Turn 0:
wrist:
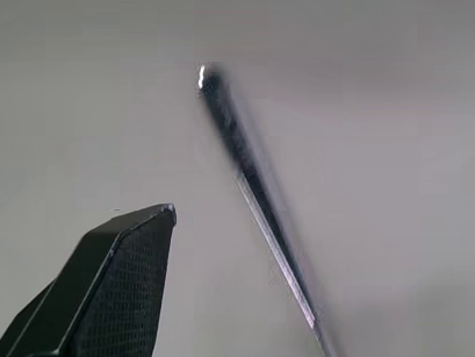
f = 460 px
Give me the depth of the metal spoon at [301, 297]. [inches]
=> 6.4 in.
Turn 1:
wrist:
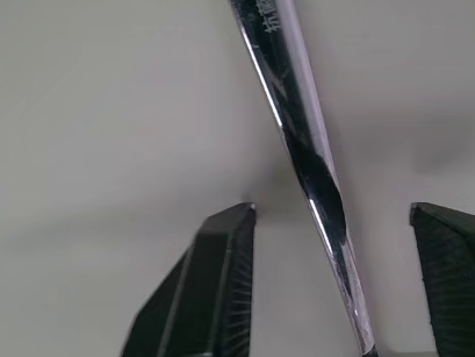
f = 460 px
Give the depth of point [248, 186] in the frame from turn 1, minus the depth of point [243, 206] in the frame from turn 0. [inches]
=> -2.4 in.
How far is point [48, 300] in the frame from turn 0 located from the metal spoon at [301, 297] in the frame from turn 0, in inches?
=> 4.5 in.
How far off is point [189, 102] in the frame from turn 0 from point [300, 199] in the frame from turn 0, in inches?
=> 2.1 in.
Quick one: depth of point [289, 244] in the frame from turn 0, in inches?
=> 6.5 in.
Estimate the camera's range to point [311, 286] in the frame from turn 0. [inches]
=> 6.5 in.
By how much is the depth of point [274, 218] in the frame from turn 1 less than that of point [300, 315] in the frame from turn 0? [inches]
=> 2.2 in.
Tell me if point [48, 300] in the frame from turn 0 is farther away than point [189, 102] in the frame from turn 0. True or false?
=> False.
